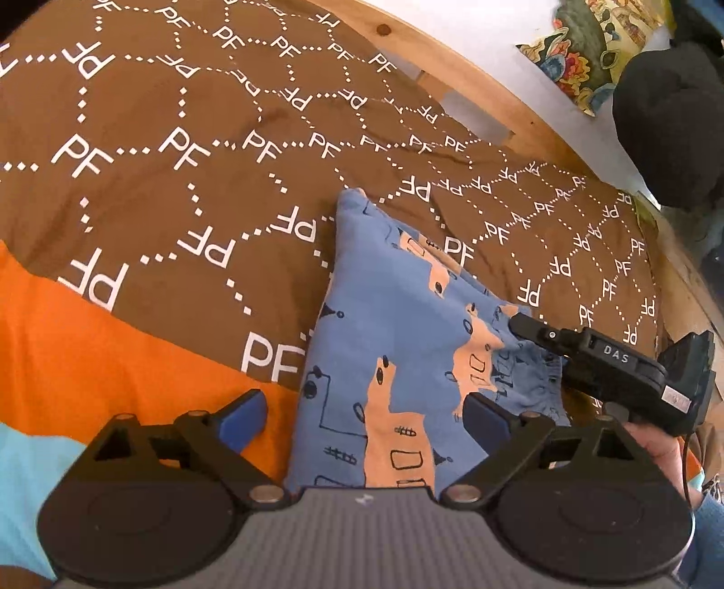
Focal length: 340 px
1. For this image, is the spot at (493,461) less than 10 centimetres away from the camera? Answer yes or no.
yes
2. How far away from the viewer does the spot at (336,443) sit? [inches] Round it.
Close to 5 inches.
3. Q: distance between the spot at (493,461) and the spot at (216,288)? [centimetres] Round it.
Around 15 centimetres, point to point.
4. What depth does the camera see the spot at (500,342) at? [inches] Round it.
9 inches, roughly.
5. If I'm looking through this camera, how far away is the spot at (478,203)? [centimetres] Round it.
Roughly 35 centimetres.
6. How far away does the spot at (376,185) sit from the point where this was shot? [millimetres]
It's roughly 291 millimetres from the lens.
